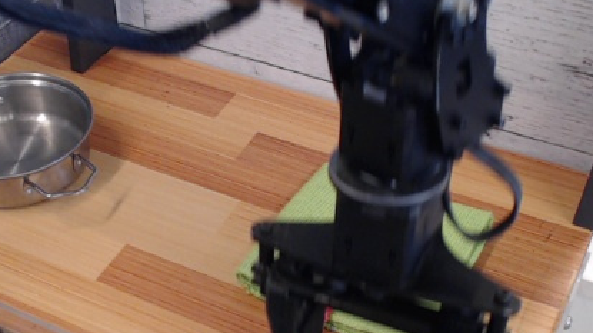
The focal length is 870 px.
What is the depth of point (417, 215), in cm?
29.2
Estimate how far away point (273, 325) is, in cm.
35.3
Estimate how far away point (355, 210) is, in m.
0.300
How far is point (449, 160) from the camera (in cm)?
27.6
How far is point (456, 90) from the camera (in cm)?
25.8
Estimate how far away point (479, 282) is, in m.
0.314
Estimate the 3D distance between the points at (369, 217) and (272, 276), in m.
0.058
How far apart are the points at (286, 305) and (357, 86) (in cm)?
10.3
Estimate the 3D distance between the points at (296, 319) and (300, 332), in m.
0.011
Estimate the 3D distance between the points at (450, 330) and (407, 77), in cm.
9.8
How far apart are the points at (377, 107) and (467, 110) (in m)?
0.028
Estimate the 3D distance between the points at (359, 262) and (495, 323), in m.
0.053
